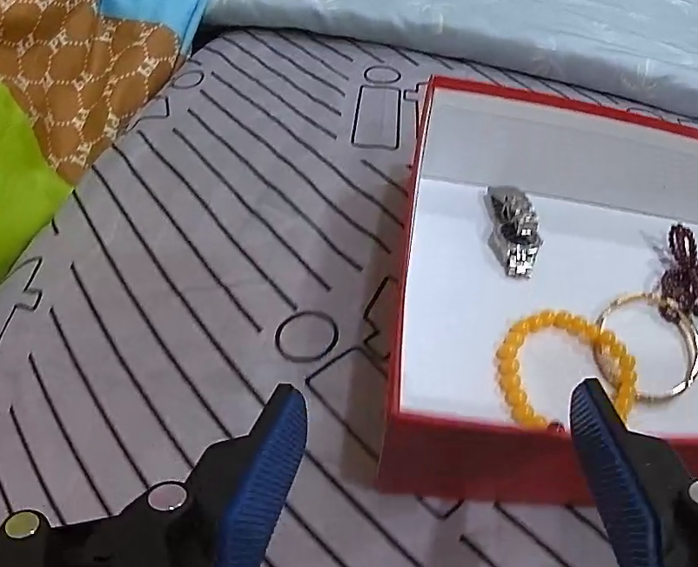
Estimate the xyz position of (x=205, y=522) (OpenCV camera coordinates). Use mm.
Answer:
(-24, 38, 77)

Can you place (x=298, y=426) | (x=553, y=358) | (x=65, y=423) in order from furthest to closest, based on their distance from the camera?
(x=553, y=358)
(x=65, y=423)
(x=298, y=426)

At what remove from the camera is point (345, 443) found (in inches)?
7.60

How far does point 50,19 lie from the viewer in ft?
1.005

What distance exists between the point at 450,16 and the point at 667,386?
311 mm

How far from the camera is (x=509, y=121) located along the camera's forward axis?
0.257 meters

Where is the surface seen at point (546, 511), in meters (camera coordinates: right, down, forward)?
(0.070, 0.086, 0.175)

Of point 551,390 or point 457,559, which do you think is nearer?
point 457,559

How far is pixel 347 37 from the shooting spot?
1.297ft

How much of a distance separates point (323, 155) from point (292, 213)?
0.052 m

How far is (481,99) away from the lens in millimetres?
251

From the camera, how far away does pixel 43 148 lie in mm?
317

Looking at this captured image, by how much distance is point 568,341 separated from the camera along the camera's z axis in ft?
0.735

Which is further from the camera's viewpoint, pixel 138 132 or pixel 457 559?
pixel 138 132

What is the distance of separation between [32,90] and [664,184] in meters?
0.411

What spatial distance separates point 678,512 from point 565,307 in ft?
0.590

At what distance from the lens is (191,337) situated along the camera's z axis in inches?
8.62

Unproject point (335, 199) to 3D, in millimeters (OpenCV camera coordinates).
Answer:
(-7, -44, 279)

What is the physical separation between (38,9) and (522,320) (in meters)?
0.364

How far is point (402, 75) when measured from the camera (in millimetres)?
371

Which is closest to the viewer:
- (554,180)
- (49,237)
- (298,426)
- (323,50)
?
(298,426)

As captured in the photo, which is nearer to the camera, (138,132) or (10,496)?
(10,496)

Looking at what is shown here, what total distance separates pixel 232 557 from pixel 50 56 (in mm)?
384
